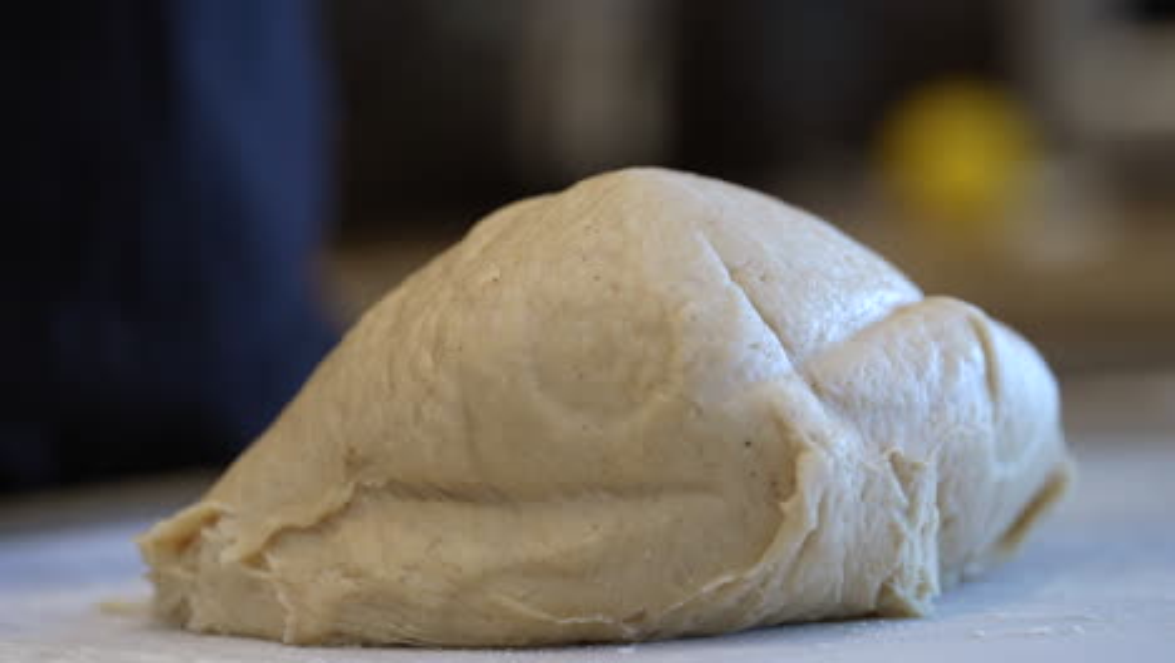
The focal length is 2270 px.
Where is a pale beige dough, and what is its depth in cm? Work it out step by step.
Position in the image: (623, 440)
Endpoints: (141, 538), (1053, 380)
Apparent size = sqrt((1053 - 141)^2 + (538 - 380)^2) = 926 px
Physical size: about 22.6 cm
Depth = focal length * physical size / apparent size = 2270 * 22.6 / 926 = 55.4 cm
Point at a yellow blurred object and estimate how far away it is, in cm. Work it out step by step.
Position in the image: (957, 156)
Endpoints: (940, 84), (975, 234)
Apparent size = sqrt((975 - 940)^2 + (234 - 84)^2) = 154 px
Physical size: about 9.2 cm
Depth = focal length * physical size / apparent size = 2270 * 9.2 / 154 = 135.6 cm
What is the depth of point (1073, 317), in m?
1.222
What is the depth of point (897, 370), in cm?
56.1
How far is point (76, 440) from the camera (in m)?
0.776
